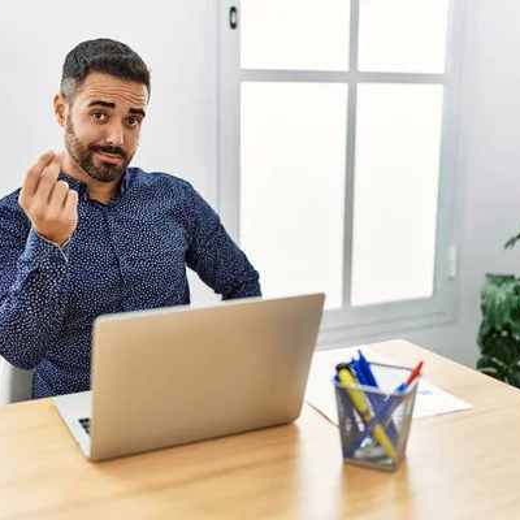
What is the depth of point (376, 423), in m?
0.898
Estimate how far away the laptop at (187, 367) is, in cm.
89.7
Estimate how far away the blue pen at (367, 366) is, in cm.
94.0
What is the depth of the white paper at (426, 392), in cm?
112.2
